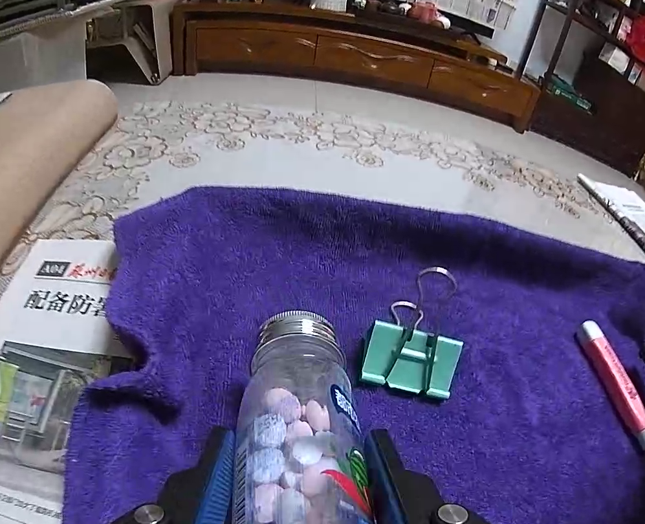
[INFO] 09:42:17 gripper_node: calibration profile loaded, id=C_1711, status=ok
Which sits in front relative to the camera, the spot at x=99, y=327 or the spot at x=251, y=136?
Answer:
The spot at x=99, y=327
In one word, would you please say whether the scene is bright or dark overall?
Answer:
Bright
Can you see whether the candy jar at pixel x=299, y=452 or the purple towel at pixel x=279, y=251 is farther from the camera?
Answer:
The purple towel
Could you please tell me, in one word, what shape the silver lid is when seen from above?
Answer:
Round
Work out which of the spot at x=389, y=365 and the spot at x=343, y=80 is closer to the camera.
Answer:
The spot at x=389, y=365
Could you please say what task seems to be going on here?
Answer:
A gripper seems to be picking up or placing a clear bottle on a purple towel.
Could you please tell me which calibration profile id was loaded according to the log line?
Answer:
The calibration profile id that was loaded is C_1711.
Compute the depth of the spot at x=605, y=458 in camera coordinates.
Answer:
15.0 centimeters
